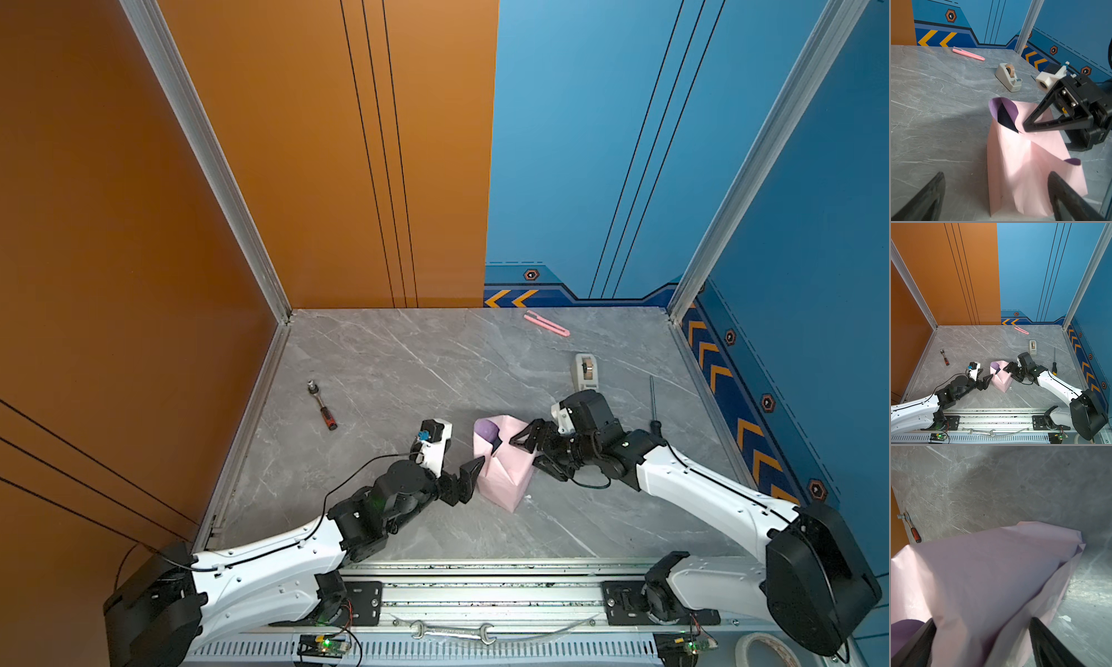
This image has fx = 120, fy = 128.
> Please tell me the depth of the spot at pixel <1042, 630> as seen from the camera.
approximately 3.3 in
> Camera distance of the spot at pixel <943, 489>?
approximately 9.9 in
> I'd like to know which is nearer the camera: the spot at pixel <949, 460> or the spot at pixel <1106, 642>.
the spot at pixel <1106, 642>
> Which is nearer in depth, the spot at pixel <1073, 634> or the spot at pixel <1089, 468>?
the spot at pixel <1089, 468>
> What distance is the spot at pixel <999, 466> from the camera at?
approximately 6.3 in
> If you measured straight from the spot at pixel <943, 489> to the spot at pixel <1073, 634> with a ruler, what would you get?
approximately 12.6 in
